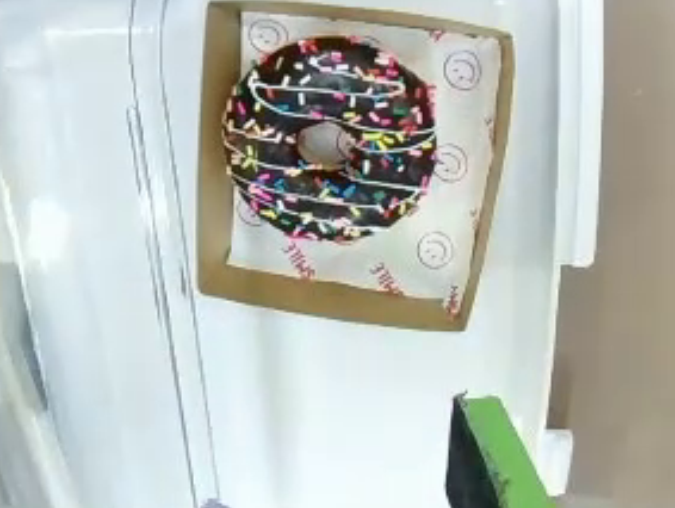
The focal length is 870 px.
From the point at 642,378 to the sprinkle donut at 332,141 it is 8.6 in.
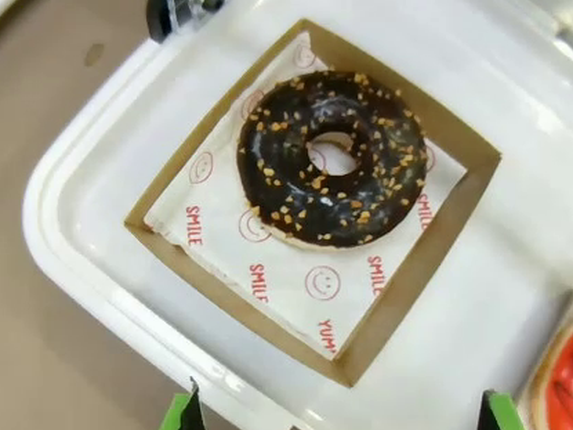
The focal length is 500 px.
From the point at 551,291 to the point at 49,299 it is 11.0 in.
